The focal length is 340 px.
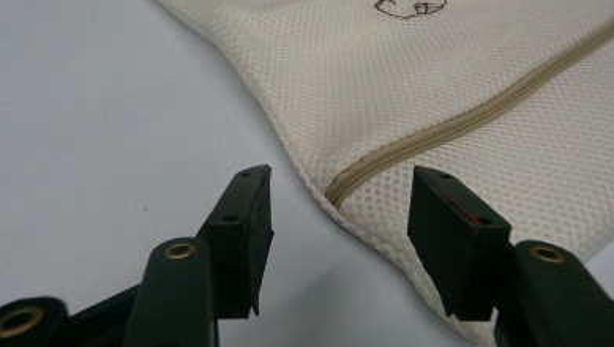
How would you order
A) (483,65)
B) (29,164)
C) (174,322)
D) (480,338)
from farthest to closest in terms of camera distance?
(483,65)
(29,164)
(480,338)
(174,322)

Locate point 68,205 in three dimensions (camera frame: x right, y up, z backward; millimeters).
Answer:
(-105, -14, -151)

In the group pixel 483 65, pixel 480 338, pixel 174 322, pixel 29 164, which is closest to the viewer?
pixel 174 322

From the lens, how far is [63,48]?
212 millimetres

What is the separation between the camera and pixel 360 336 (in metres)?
0.12

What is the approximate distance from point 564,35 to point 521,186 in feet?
0.44

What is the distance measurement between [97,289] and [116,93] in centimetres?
11.1

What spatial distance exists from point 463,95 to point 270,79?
0.11m

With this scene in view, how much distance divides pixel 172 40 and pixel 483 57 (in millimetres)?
194

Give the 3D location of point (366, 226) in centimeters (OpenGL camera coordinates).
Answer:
(2.5, -2.2, -14.0)

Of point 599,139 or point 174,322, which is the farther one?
point 599,139

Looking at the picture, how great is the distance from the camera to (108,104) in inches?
7.31

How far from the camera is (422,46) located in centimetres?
21.6

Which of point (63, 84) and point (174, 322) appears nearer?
point (174, 322)

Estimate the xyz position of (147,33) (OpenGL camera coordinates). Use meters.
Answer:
(-0.104, 0.091, -0.222)

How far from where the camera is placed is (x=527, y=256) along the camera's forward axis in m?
0.07

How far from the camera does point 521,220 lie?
0.14m

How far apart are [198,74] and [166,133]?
46 millimetres

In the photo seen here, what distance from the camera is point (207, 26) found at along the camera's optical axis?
21.6cm

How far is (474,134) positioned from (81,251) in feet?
0.62

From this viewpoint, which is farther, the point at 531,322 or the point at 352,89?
the point at 352,89

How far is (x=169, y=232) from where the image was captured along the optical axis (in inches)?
5.68

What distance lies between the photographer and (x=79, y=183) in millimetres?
157
